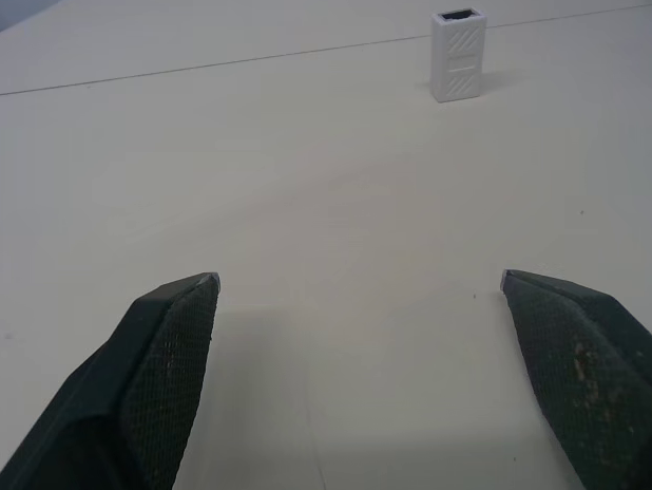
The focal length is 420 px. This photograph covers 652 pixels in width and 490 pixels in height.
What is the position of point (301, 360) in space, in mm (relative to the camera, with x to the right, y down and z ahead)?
(-6, 29, 104)

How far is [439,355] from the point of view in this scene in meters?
0.102

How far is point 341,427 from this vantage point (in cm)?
9.3

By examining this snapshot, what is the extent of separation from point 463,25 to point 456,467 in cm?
17.0

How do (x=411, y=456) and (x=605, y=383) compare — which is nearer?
(x=605, y=383)

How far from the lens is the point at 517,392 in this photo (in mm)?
94

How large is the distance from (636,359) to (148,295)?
8.2 cm

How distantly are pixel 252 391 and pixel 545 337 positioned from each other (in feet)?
0.215

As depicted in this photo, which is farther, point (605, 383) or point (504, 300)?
point (504, 300)

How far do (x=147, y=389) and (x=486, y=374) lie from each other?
0.074 meters

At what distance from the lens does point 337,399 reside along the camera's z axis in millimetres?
97

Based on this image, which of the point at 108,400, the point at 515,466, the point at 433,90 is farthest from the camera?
the point at 433,90

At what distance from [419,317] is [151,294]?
0.066 meters

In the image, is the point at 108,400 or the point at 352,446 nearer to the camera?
the point at 108,400

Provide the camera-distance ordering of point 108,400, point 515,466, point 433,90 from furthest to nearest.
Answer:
point 433,90
point 515,466
point 108,400

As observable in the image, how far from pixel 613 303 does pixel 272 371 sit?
0.073m

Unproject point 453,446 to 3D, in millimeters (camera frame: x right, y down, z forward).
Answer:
(27, 43, 88)

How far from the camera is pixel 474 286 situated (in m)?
0.114

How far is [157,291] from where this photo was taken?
0.082m

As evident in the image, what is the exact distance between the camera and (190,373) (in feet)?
0.265

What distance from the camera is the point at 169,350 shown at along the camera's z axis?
7.0cm

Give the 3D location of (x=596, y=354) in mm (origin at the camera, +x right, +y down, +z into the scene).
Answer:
(43, 17, 65)

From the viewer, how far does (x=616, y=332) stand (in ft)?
0.211
